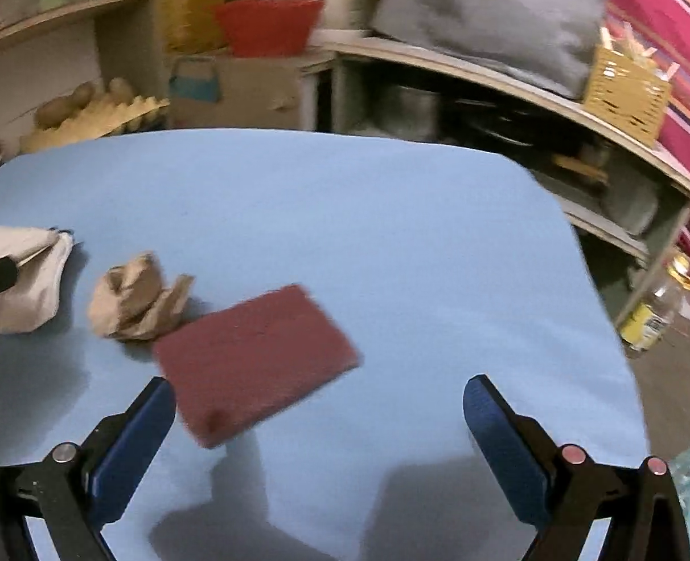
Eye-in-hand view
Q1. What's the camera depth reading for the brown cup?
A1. Not in frame

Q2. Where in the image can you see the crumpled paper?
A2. x=134, y=301

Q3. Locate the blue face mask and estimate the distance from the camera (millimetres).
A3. No blue face mask in this image

